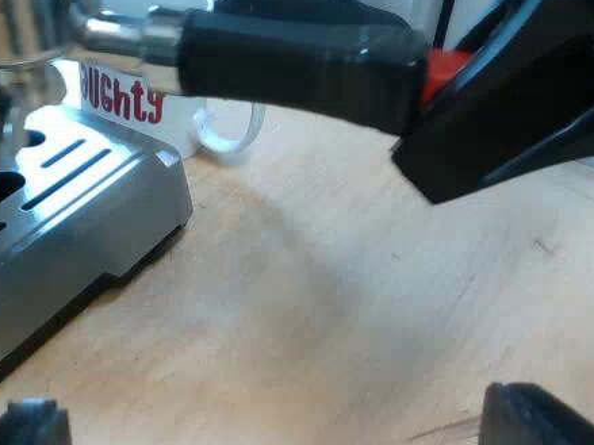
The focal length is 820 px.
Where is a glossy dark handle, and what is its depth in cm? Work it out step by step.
Pixel: (357, 75)
Opposite edges: (183, 38), (423, 85)
Size in the image = √((423 - 183)² + (85 - 38)²) = 245 px
Actual size ≈ 7.3 cm
Distance = focal length × actual size / size in the image = 820 × 7.3 / 245 = 24.4 cm
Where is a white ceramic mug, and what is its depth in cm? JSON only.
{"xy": [118, 96], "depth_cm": 49.0}
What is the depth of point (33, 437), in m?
0.102
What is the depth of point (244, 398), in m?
0.375
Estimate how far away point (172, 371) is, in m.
0.384
